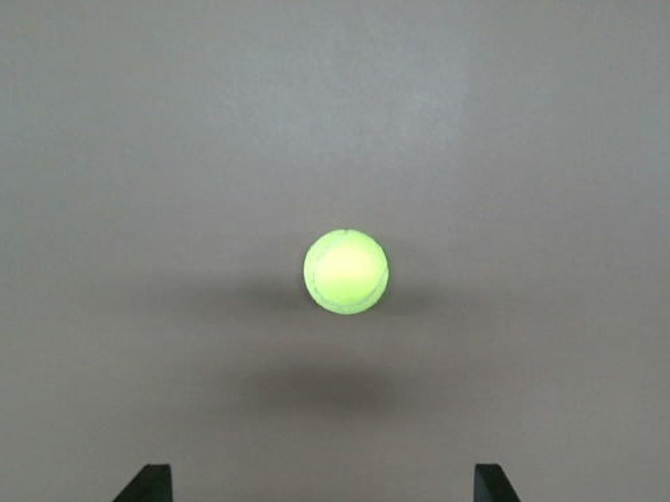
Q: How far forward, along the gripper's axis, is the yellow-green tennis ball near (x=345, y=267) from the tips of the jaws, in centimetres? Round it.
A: 22
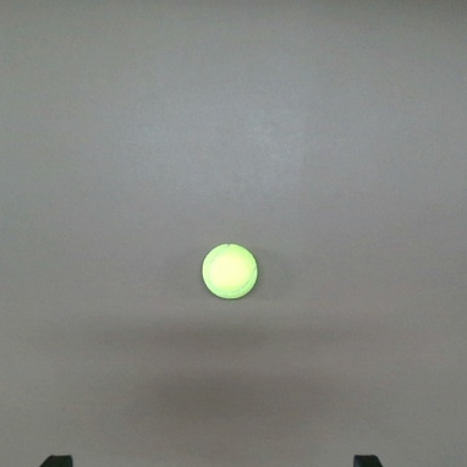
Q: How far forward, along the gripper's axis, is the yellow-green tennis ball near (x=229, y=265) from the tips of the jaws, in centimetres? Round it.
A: 39
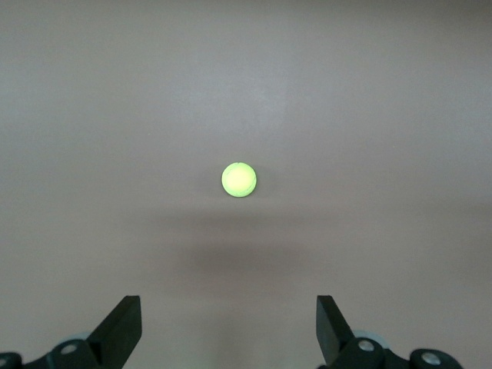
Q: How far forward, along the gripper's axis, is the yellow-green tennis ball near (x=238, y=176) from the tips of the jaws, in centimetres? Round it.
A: 39
